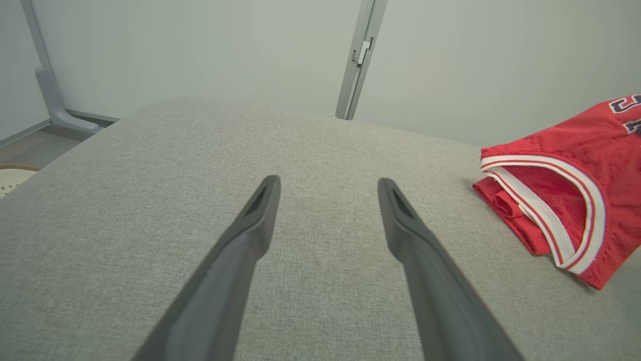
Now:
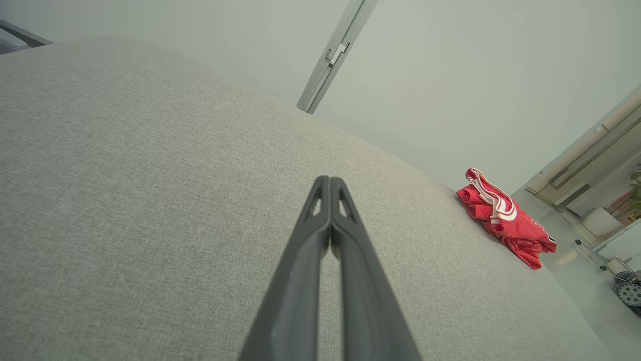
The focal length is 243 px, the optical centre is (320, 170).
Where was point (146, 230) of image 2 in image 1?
hidden
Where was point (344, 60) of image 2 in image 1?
[371, 56]
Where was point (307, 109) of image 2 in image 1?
[346, 115]
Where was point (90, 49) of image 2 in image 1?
[147, 118]
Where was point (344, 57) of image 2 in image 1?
[371, 54]
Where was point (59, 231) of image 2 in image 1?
[159, 296]
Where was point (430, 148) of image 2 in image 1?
[489, 120]
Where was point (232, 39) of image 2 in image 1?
[260, 70]
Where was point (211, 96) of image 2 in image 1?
[257, 131]
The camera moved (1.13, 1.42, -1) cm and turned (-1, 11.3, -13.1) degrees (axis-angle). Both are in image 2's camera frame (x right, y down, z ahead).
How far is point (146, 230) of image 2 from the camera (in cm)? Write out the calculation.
In image 1: hidden, so can't triangulate
Depth ~ 18.0 cm
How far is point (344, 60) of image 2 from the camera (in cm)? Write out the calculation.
In image 1: (371, 56)
Lens distortion: small
With the camera's turn undone = (371, 56) rotated by (1, -11.3, 13.1) degrees = (347, 63)
Shift in x = 347 - 344 = 3 px, too small to triangulate
Depth ~ 72.1 cm
